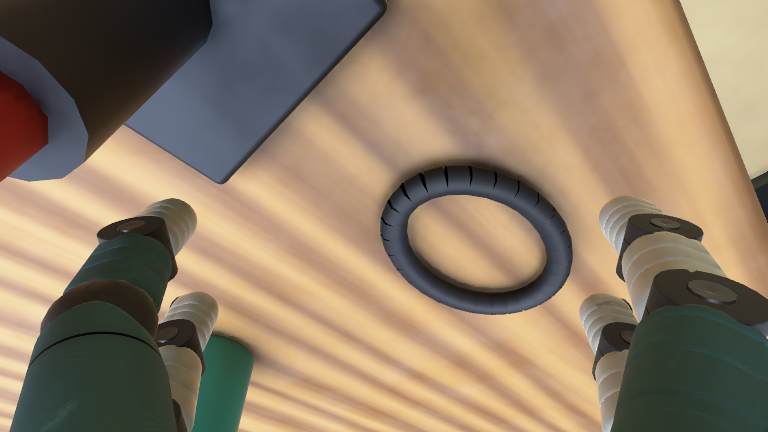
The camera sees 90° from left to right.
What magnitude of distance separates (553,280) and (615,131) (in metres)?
0.102

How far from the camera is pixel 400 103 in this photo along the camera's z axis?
0.184 metres

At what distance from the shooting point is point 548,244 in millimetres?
231

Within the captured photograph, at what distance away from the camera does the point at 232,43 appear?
15.0 cm

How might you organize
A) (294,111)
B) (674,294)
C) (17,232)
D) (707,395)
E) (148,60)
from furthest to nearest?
(17,232)
(294,111)
(148,60)
(674,294)
(707,395)

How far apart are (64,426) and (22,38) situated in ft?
0.228

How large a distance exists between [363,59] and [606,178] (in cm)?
15.0

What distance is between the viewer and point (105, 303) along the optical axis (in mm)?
70

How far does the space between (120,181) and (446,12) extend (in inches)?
7.42

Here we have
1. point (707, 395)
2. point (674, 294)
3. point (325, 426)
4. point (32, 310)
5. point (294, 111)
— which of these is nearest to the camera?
point (707, 395)

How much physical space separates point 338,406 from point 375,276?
8.32 inches

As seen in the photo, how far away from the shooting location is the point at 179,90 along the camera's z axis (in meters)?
0.162

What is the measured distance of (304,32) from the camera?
148mm

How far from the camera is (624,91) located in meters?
0.183

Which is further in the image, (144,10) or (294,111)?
(294,111)

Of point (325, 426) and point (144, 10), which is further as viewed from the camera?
point (325, 426)

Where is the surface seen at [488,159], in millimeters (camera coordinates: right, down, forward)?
(56, -30, 207)

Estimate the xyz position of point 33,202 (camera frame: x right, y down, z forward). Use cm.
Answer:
(-19.8, -0.8, 21.7)

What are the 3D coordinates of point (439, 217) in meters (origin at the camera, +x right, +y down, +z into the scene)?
(0.034, 0.001, 0.233)

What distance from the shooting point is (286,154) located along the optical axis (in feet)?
0.660

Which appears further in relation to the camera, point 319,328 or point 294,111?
point 319,328

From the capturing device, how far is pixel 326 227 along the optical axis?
0.236 metres

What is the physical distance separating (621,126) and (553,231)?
0.212 feet
